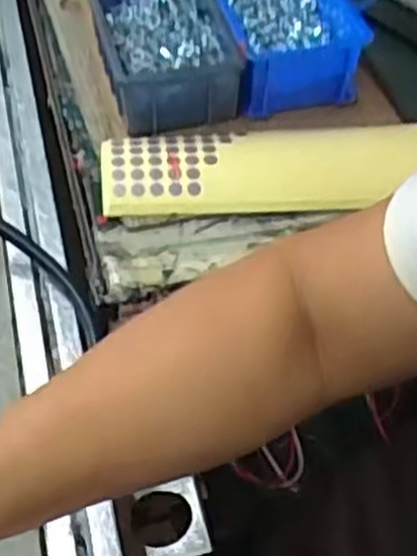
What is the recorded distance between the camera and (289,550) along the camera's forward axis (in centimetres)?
64.0

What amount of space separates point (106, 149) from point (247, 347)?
0.297m

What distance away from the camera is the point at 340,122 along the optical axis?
642 millimetres

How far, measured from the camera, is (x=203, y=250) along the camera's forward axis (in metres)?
0.547

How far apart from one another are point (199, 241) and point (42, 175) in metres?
0.149

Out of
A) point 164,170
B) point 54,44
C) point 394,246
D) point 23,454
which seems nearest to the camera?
point 23,454

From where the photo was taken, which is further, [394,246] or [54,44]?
[54,44]

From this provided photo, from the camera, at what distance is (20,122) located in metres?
0.669

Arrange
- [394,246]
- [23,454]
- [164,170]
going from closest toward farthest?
[23,454] → [394,246] → [164,170]

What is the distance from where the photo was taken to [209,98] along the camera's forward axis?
620 millimetres

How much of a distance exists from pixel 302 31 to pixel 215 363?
0.428m

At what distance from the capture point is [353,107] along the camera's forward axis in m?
0.655

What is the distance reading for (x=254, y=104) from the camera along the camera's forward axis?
2.096ft

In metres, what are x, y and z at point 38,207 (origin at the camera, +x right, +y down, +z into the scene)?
(-0.127, -0.051, 0.603)

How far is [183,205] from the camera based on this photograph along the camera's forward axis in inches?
22.24

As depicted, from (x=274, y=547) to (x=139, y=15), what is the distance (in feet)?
1.455

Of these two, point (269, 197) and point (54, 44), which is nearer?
point (269, 197)

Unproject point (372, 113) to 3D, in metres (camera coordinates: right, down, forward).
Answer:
(0.128, -0.125, 0.653)

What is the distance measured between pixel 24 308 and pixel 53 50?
243 mm

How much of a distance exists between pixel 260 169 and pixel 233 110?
81 millimetres

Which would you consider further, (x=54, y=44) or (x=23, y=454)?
(x=54, y=44)

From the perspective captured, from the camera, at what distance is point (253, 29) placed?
0.677 m

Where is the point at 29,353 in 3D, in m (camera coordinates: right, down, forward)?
(-0.125, 0.053, 0.550)
